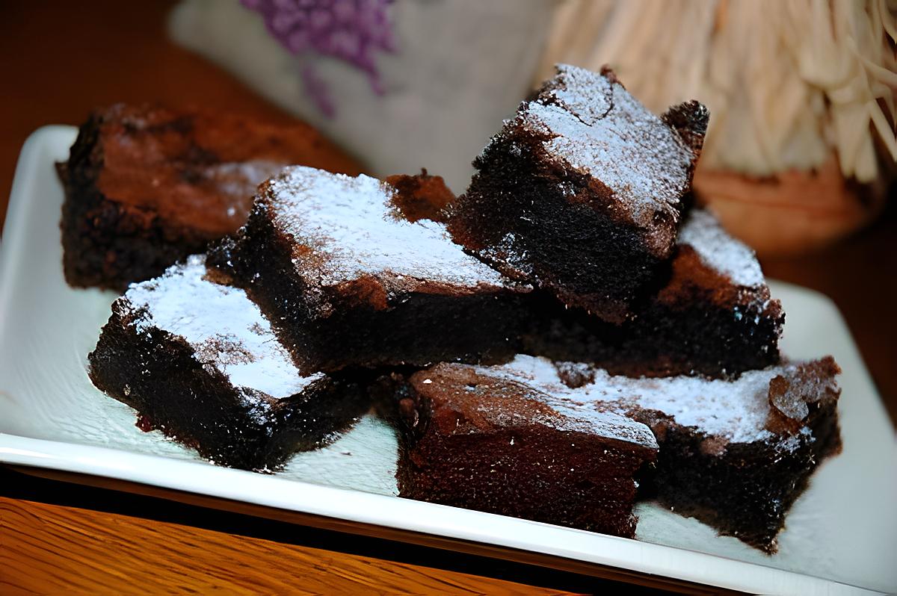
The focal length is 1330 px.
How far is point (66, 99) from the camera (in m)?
0.33
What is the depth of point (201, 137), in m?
0.35
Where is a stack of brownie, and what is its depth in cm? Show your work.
Position in the image: (493, 330)
Edge pixels: (116, 303), (833, 362)
Size in pixels = sqrt((833 - 116)^2 + (362 - 303)^2) = 719 px
Physical size ≈ 16.5 cm
Depth = focal length * physical size / size in pixels = 1330 * 16.5 / 719 = 30.5 cm
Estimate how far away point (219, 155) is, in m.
0.35
